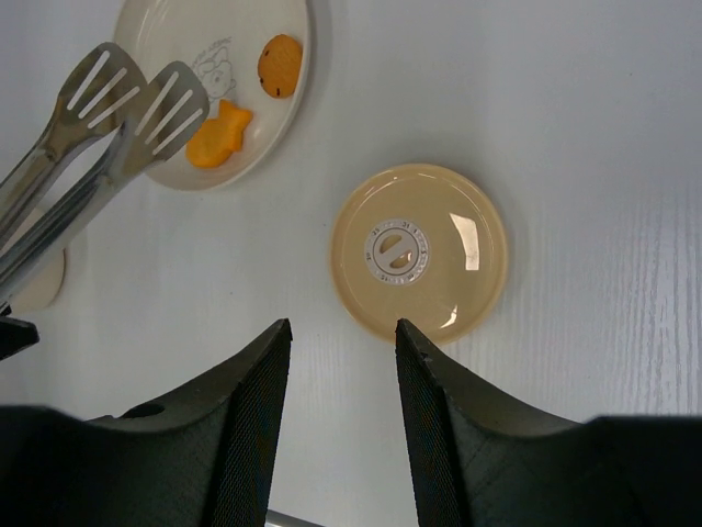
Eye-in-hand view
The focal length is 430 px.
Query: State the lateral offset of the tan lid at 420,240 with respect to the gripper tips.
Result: 4.8 cm to the right
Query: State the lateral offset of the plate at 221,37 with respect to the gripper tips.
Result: 9.8 cm to the left
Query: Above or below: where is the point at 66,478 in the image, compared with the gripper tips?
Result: below
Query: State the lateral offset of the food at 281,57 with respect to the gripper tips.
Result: 4.5 cm to the left
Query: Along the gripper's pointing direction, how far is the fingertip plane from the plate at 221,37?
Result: 27.6 cm
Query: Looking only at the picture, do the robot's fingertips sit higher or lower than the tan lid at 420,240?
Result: lower
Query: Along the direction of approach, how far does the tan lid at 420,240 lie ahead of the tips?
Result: 10.6 cm
